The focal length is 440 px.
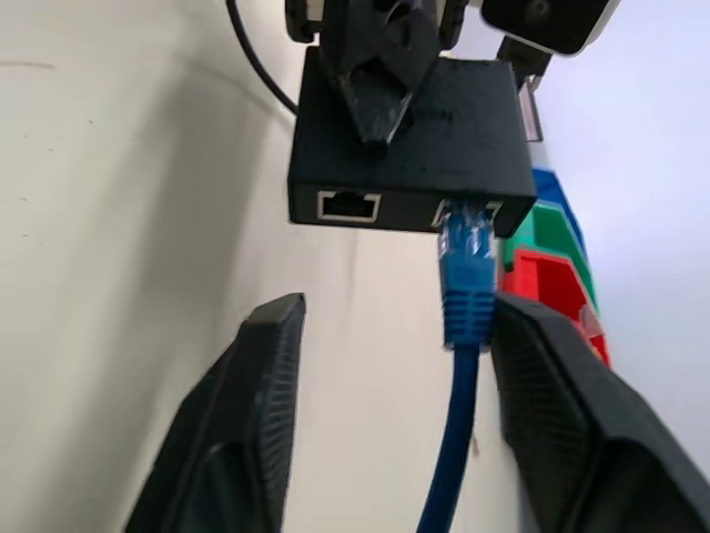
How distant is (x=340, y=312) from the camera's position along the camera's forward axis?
25.0 centimetres

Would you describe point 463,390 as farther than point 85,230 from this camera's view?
No

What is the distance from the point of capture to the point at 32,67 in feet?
0.451

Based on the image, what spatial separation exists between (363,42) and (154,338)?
0.359ft

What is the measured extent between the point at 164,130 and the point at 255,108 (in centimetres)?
7.5

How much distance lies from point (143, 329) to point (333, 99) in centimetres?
9.4

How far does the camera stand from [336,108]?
104 millimetres

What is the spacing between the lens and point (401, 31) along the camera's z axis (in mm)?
102

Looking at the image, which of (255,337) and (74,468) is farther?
(74,468)

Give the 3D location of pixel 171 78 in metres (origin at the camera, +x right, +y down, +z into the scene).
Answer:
(-0.079, -0.083, 0.193)

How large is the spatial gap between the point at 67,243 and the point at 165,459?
95mm

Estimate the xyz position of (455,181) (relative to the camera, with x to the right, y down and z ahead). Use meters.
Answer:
(0.024, -0.019, 0.098)

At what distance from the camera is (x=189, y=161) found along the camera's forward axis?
0.186 m

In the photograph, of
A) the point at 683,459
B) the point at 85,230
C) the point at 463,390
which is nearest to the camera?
the point at 683,459

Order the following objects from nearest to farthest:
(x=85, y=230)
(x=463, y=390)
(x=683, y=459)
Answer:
(x=683, y=459), (x=463, y=390), (x=85, y=230)

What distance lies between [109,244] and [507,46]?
165mm

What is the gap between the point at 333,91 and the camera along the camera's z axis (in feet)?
0.342

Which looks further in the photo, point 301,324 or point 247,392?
point 301,324

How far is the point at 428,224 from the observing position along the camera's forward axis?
0.349 ft

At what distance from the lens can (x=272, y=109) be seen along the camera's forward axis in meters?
0.255

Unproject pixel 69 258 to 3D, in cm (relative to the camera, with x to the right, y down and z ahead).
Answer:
(-8.2, -0.2, 12.7)

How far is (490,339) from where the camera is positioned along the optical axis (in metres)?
0.094

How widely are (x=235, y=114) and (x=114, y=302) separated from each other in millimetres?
129
